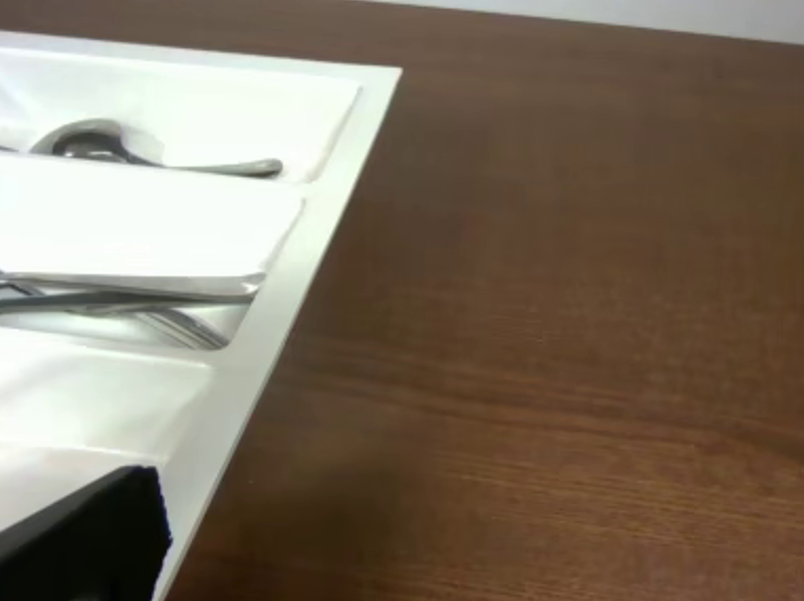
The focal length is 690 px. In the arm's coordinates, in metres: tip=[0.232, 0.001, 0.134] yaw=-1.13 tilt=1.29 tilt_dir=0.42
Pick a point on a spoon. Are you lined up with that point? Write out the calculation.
Spoon: pixel (85, 140)
Spot straight below the gripper: below the picture
Gap right in the picture ~ -0.224 m
Gap up in the picture ~ 0.289 m
Picture right, in the arm's axes = (cos(yaw), sin(yaw)) = (cos(-1.13), sin(-1.13)) = (0.427, -0.904)
Picture up, in the arm's axes = (-sin(yaw), cos(yaw)) = (0.904, 0.427)
Move = gap right * picture right + gap up * picture up = -0.224 * (0.427, -0.904) + 0.289 * (0.904, 0.427) = (0.166, 0.326) m
New position = tip + move = (0.232, 0.001) + (0.166, 0.326) = (0.398, 0.327) m
Distance to move = sqrt(0.166**2 + 0.326**2) = 0.366 m
Lined up (within 0.02 m)? 0.366 >= 0.02, so no
